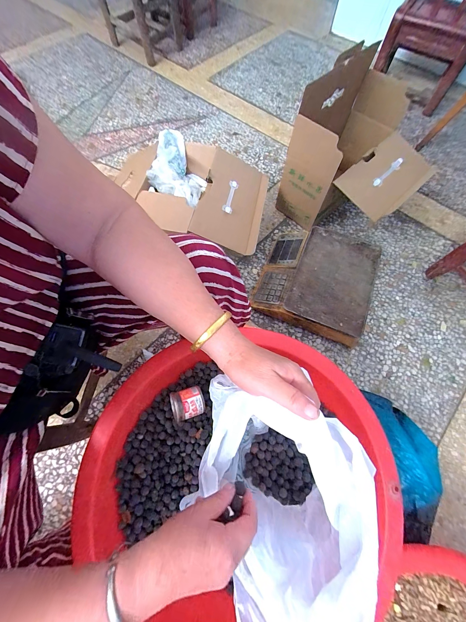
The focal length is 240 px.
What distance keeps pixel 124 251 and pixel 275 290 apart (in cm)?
56.9

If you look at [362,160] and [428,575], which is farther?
[362,160]

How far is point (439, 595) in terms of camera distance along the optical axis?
413 millimetres

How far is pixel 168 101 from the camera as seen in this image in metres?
1.316

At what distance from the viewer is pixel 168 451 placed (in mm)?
459

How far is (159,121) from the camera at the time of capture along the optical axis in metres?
1.229

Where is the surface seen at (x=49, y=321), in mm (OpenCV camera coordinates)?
(-230, 13, 298)

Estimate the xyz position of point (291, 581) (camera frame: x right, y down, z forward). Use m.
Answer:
(0.061, 0.284, 0.249)

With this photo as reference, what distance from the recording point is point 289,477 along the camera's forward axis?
0.427 meters

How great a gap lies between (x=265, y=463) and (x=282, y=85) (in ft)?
5.947

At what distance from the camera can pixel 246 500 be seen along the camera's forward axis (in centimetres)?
27.0

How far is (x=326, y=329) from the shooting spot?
27.61 inches

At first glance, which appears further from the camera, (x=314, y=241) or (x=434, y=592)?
(x=314, y=241)

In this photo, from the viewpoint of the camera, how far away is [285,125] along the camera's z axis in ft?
3.948

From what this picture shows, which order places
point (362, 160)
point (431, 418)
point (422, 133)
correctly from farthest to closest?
point (422, 133) > point (362, 160) > point (431, 418)

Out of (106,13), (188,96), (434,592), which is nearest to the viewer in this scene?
(434,592)

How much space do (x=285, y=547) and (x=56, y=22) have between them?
10.099ft

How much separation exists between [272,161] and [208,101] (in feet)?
1.961

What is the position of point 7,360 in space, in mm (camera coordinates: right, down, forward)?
(-254, 56, 267)

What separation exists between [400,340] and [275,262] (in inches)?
19.09

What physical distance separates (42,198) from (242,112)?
1461mm

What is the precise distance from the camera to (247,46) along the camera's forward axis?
1538 millimetres

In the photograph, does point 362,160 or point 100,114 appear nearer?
point 362,160
